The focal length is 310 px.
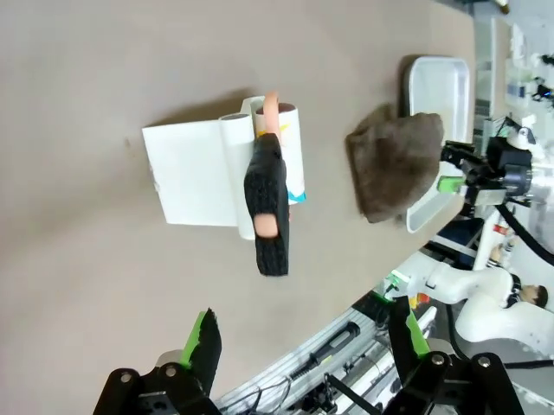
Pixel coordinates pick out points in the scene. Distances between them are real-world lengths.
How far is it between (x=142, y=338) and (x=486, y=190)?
20.04 inches

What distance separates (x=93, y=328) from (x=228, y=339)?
0.199 m

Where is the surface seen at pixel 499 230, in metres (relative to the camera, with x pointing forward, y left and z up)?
(1.806, -1.535, -0.127)

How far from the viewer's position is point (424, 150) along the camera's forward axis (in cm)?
42.3

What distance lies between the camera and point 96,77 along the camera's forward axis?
0.743ft

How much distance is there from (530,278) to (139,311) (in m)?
3.887

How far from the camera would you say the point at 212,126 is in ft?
0.813

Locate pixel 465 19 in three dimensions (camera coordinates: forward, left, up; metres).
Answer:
(0.589, -0.476, 0.490)

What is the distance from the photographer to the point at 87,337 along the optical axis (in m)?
0.292

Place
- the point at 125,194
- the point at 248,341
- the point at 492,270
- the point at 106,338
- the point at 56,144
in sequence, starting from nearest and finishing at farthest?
the point at 56,144, the point at 125,194, the point at 106,338, the point at 248,341, the point at 492,270

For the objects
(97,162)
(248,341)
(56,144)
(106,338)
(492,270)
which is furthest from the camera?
(492,270)

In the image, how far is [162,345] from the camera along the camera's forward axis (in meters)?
0.360

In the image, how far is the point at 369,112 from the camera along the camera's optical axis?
0.460m

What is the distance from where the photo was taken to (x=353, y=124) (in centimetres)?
44.7

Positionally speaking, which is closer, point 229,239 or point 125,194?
point 125,194

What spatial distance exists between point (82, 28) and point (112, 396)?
0.276m

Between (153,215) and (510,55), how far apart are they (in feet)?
7.275

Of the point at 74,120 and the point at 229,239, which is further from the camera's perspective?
the point at 229,239

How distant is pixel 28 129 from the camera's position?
0.202 m

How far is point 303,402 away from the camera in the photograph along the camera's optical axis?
3.059ft

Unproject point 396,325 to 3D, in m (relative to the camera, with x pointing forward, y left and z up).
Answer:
(0.110, -0.046, -0.044)

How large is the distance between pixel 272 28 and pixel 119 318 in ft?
1.224
